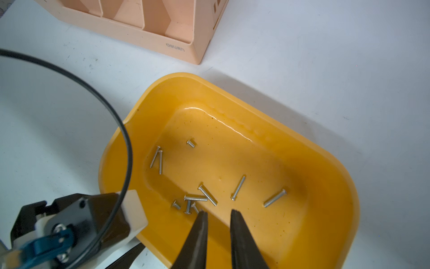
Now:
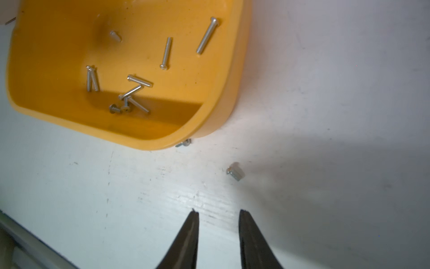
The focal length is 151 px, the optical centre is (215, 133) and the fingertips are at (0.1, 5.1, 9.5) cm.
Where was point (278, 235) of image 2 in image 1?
out of view
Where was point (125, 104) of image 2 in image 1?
[187, 208]
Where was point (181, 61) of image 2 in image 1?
[248, 201]
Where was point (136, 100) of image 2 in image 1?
[197, 206]
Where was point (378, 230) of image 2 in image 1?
out of view
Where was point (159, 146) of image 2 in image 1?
out of view
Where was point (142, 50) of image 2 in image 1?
[216, 166]
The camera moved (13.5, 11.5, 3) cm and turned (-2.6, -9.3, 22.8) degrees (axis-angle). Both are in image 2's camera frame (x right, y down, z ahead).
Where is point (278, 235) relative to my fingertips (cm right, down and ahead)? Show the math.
In image 1: out of view, so can't triangulate
Depth ≈ 12.0 cm
Right of the camera ≈ 5.1 cm
Down from the camera ≈ 7.6 cm
From the fingertips = (right, down, depth) − fingertips = (5.1, 7.6, 12.0) − (0.1, 5.1, 9.5) = (5.0, 2.5, 2.5) cm
If I closed now, would that point be between the fingertips? no
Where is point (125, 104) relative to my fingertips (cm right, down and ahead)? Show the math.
In image 1: (187, 208)
Lens distortion: small
Corrected for the turn = (187, 208) rotated by (2.6, 9.3, -22.8) degrees = (241, 200)
Parallax in x = 241 − 125 = 116 px
Pixels from centre = 241 − 215 = 26 px
Depth = (focal length × move right − pixels from centre × move ahead) ÷ parallax = (151 × 13.5 − 26 × 3) ÷ 116 = (2038.5 − 78) ÷ 116 = 1960.5 ÷ 116 = 16.9 cm
Right of the camera ≈ -10.1 cm
Down from the camera ≈ -3.0 cm
From the fingertips = (right, down, depth) − fingertips = (-10.1, -3.0, 16.9) − (0.1, 5.1, 9.5) = (-10.2, -8.1, 7.4) cm
If I closed now, would that point be between the fingertips? no
